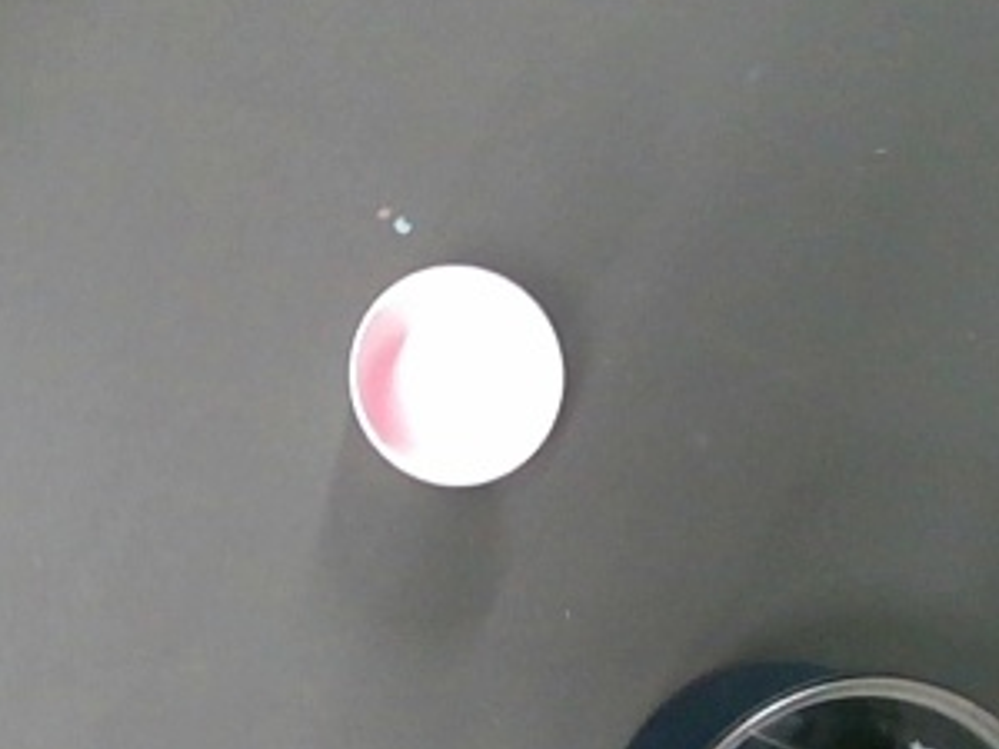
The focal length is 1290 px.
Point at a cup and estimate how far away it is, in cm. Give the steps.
Pixel: (461, 377)
Opposite edges: (456, 264), (456, 487)
Apparent size = 487 - 264 = 223 px
Actual size: about 7.7 cm
Distance = focal length * actual size / apparent size = 1290 * 7.7 / 223 = 44.5 cm
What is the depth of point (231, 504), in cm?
52.1
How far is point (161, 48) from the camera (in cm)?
50.9
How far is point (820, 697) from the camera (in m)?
0.462
